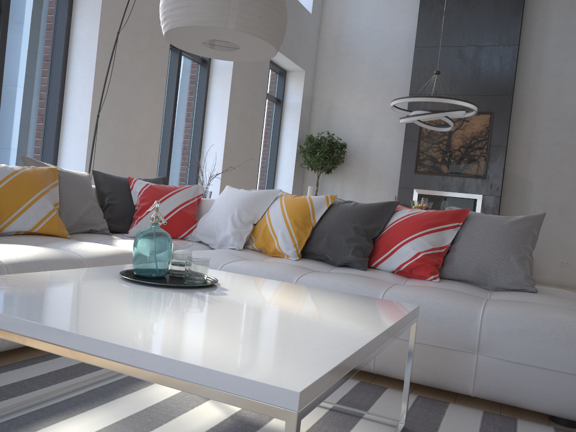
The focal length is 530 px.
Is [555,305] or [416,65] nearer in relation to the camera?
[555,305]

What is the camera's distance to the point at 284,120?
903 centimetres

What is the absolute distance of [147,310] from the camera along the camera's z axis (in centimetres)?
133

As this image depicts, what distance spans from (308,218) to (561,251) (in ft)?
19.5

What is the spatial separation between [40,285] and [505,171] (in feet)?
25.2

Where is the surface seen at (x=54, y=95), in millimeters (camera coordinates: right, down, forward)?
(-2121, -1093, 4834)

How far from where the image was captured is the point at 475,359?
212 centimetres

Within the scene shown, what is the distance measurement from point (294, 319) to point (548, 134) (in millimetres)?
7572

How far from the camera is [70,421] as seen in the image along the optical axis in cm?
162

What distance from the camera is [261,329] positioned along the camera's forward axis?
125cm

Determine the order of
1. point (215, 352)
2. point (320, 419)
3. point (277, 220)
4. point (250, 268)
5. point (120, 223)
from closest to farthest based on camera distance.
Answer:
point (215, 352) < point (320, 419) < point (250, 268) < point (277, 220) < point (120, 223)

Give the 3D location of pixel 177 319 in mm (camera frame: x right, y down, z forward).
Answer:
(-264, 245, 1265)

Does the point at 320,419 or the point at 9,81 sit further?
the point at 9,81

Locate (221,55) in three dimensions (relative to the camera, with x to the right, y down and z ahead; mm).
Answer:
(-338, -816, 2705)

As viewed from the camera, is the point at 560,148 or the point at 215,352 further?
the point at 560,148

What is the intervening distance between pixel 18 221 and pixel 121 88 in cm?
263

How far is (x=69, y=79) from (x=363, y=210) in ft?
10.6

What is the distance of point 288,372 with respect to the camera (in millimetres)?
951

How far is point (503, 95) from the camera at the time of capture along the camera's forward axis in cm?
776

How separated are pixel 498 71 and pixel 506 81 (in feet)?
0.63

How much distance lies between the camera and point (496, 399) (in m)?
2.11

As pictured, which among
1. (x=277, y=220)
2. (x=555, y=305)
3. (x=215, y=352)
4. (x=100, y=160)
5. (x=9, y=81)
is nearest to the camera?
(x=215, y=352)

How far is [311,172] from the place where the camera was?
9288 millimetres
